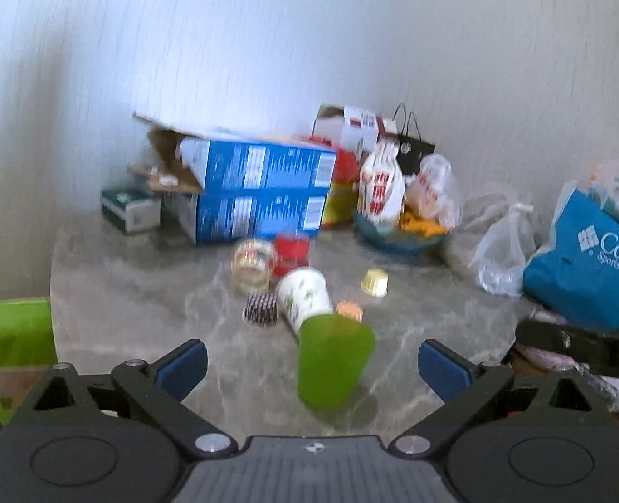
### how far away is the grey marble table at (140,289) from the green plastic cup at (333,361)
32.9 cm

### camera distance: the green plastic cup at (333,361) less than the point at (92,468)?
no

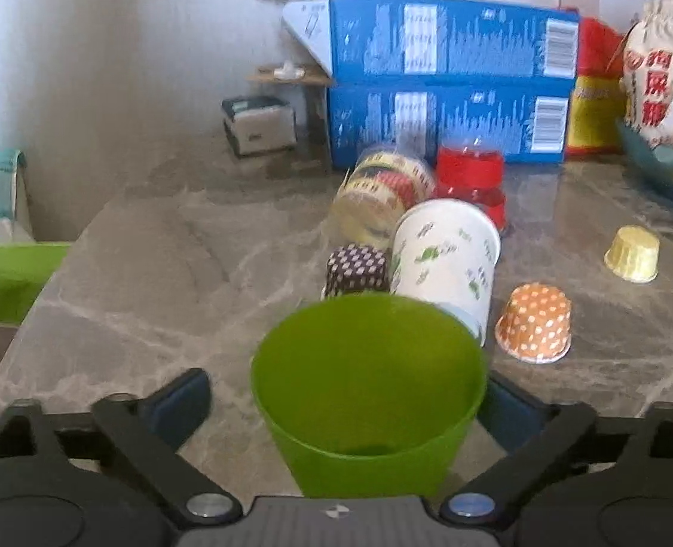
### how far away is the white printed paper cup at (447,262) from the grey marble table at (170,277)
22.7 cm

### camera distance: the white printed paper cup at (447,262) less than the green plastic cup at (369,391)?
no

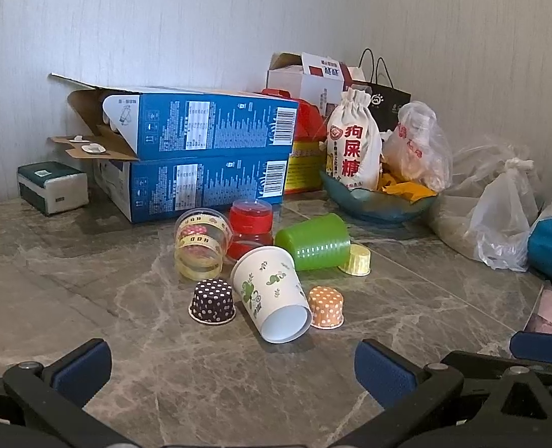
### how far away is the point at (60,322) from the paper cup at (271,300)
21.7 cm

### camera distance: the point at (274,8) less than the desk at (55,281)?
no

